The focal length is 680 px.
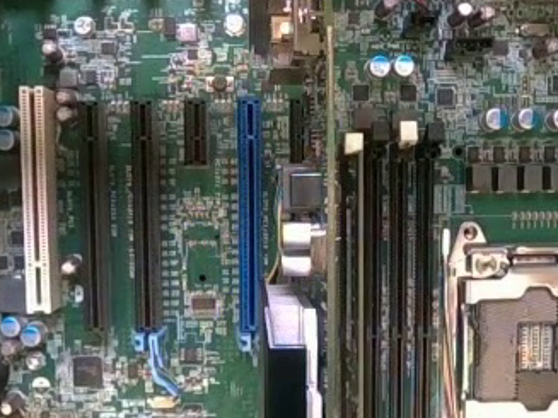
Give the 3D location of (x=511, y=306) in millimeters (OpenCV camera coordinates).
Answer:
(93, 39, 272)

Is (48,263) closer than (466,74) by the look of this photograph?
Yes

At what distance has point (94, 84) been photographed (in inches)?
10.28

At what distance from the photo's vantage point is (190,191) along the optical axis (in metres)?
0.265

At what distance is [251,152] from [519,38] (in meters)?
0.114

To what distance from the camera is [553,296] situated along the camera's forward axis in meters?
0.272

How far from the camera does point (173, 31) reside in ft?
0.861

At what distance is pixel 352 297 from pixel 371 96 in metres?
0.079

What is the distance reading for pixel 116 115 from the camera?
0.262 metres

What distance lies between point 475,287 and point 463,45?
3.70 inches

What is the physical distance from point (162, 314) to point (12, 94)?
10.3 centimetres

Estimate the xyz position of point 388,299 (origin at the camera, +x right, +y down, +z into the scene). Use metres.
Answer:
(0.043, 0.036, 0.269)

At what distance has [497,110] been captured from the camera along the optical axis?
0.265 m

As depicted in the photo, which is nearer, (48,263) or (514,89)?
(48,263)

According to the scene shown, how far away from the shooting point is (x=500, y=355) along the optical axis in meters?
0.273

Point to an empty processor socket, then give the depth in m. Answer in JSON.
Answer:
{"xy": [538, 343], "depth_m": 0.274}

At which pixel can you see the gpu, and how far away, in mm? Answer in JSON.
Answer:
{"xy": [290, 377], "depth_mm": 144}

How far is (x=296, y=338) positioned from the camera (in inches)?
5.91
